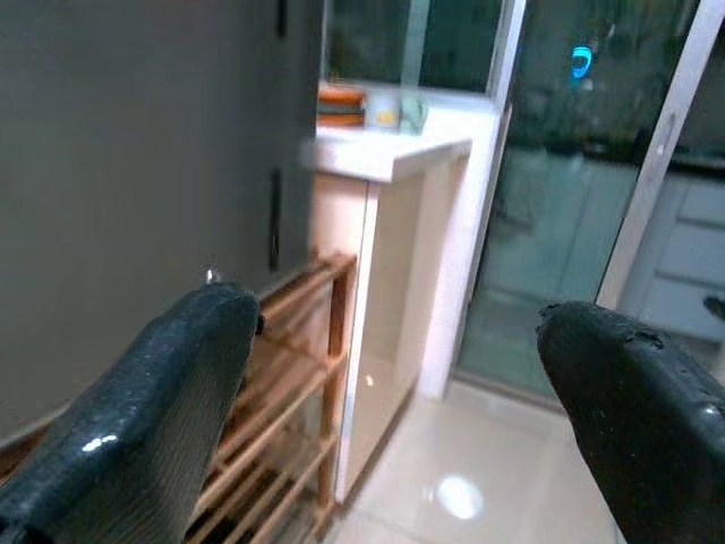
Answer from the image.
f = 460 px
What is the depth separation between the spot at pixel (x=240, y=336) and the spot at pixel (x=368, y=261), the farther of the two?
1: 109.1 cm
2: 36.9 cm
3: 63.4 cm
Answer:
3
If I'm looking through this camera, how far away is the spot at pixel (x=576, y=42)?
1: 220.8 cm
2: 105.4 cm
3: 50.3 cm
Answer:
2
Report the depth value at the spot at pixel (x=317, y=506).
1: 61.2 cm
2: 129.6 cm
3: 89.0 cm
4: 188.7 cm
Answer:
3
I need to know if the spot at pixel (x=262, y=248) is closer than 35 cm to the camera.
1: Yes
2: No
Answer:
2
I want to know how far the spot at pixel (x=596, y=425) is from the camera.
1: 5.4 cm
2: 8.2 cm
3: 3.5 cm
Answer:
2
